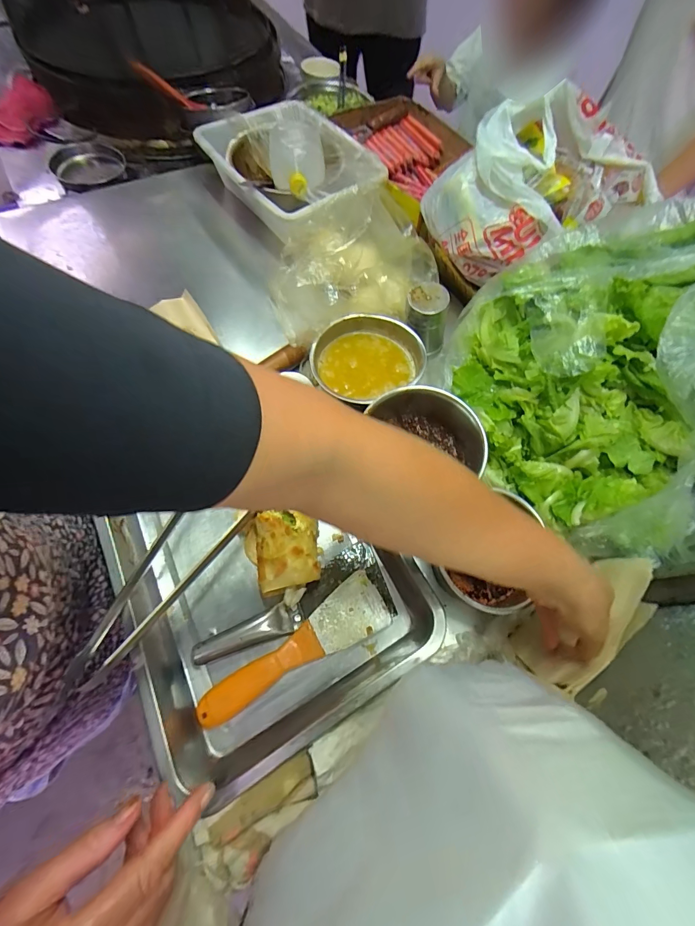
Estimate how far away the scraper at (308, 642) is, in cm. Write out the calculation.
Opposite edges: (196, 705), (380, 594)
Real size ≈ 23.0 cm
Apparent size = sqrt((380 - 196)^2 + (705 - 594)^2) = 215 px
Focal length ≈ 380 px
Depth = focal length * real size / apparent size = 380 * 23.0 / 215 = 40.7 cm
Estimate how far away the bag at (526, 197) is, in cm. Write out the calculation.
Opposite edges: (427, 239), (626, 143)
Real size ≈ 32.4 cm
Apparent size = sqrt((626 - 427)^2 + (239 - 143)^2) = 221 px
Depth = focal length * real size / apparent size = 380 * 32.4 / 221 = 55.7 cm
